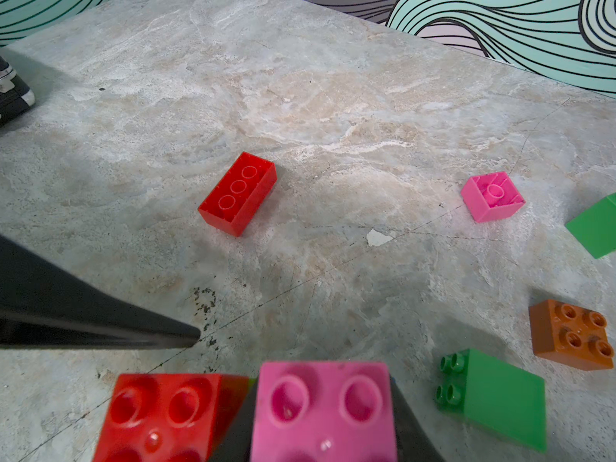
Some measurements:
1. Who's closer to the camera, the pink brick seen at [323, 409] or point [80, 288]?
The pink brick seen at [323, 409] is closer.
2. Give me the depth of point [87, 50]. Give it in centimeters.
35.9 cm, roughly.
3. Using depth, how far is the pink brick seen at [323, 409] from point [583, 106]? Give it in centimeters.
Best guess: 44.1 cm.
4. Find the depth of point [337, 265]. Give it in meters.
That's 0.199 m.
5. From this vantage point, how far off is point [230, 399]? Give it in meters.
0.078 m or so.
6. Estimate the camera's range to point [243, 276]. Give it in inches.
7.7 in or so.
